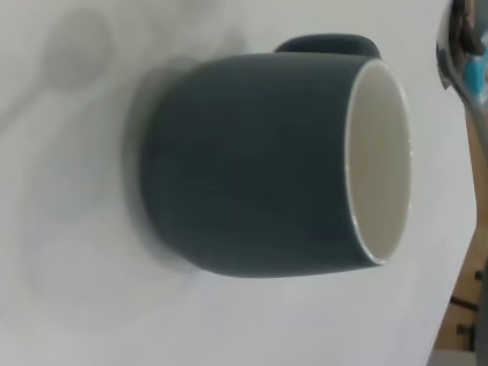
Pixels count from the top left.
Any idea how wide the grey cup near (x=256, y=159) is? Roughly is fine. 12 cm.
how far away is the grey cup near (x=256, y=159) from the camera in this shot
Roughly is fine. 25 cm.
